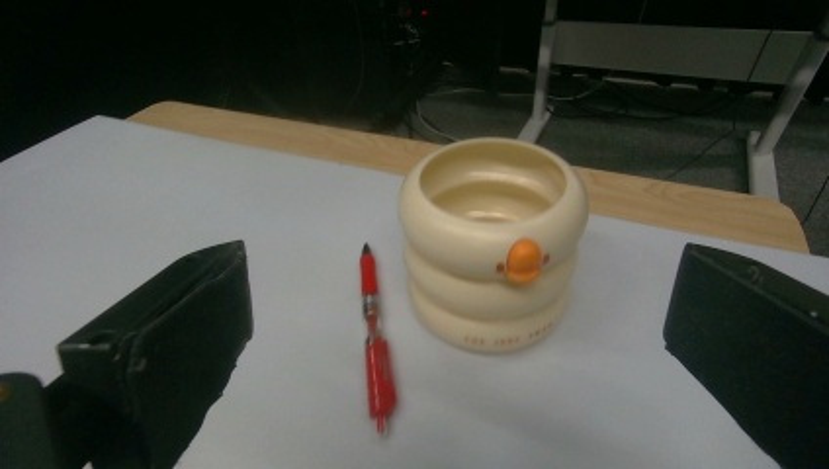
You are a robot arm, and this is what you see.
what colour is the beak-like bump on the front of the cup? Orange
How wide is the cup at (495, 255) from the gripper's point of view? ~8.8 cm
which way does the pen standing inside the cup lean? The pen isn't in the cup, it's lying flat on the white surface beside it.
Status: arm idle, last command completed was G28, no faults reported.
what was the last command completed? The last command completed was G28.
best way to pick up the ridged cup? Close the jaws gently around its sides and keep it upright, avoiding pressure on the raised bump at the front.
